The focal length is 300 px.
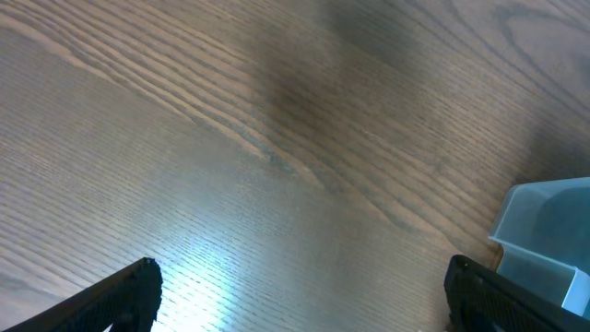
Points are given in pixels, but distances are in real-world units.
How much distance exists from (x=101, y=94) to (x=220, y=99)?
0.107 m

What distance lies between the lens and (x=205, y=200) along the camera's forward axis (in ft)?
0.911

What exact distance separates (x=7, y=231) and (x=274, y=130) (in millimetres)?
250

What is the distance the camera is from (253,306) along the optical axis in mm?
279

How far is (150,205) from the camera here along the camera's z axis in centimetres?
27.2

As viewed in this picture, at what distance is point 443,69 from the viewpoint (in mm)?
309

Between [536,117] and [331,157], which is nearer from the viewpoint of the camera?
[331,157]

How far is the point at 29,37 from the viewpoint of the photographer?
26.7cm

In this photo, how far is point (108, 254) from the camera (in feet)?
0.875

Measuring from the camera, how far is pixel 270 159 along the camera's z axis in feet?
0.938

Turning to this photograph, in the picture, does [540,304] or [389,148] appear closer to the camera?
[540,304]

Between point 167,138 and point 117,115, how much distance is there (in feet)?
0.162

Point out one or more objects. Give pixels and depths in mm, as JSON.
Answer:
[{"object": "container", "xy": [544, 230], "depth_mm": 232}]

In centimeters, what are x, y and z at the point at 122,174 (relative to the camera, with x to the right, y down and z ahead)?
(-16.0, 0.7, 27.1)

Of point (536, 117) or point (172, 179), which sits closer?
point (172, 179)

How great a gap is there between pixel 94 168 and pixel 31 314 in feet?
0.448

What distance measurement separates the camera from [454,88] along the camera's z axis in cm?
30.9

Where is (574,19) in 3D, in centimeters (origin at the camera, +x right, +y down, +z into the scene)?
(30.6, -16.2, 32.8)
